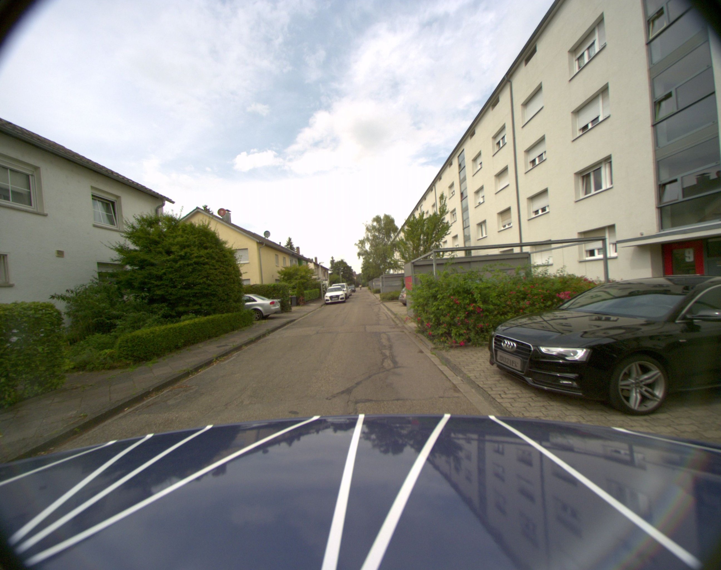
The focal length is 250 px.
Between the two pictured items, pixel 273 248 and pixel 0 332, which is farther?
pixel 273 248

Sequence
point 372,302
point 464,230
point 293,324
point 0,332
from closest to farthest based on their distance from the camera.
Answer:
point 0,332 < point 293,324 < point 372,302 < point 464,230

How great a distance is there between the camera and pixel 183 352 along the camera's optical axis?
7154mm

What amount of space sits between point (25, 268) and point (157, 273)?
304 cm

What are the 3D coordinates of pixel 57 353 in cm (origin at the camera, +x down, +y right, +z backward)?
(109, -503, -418)

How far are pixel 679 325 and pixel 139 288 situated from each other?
1142 cm

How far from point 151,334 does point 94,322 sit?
7.74ft

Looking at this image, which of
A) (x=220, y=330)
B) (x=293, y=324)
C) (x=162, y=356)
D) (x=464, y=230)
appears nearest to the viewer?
(x=162, y=356)

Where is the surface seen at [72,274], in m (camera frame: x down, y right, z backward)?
(-0.43, -9.15, -8.00)

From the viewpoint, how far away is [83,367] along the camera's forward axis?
5.43 m

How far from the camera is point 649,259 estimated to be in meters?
8.95

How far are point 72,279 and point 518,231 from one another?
21.2 m

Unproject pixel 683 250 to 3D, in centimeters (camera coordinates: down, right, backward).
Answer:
(-122, 1053, -830)

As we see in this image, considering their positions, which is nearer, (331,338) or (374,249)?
(331,338)

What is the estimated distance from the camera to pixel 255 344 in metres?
8.28

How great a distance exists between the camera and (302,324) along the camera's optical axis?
39.1ft

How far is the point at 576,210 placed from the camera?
11796 mm

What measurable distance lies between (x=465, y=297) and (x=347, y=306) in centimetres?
1383

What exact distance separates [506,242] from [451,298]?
1465 centimetres

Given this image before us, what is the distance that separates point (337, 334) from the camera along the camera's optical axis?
8.75m

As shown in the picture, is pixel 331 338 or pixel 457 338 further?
pixel 331 338

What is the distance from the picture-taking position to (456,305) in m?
5.96

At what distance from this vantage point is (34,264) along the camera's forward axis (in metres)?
7.09
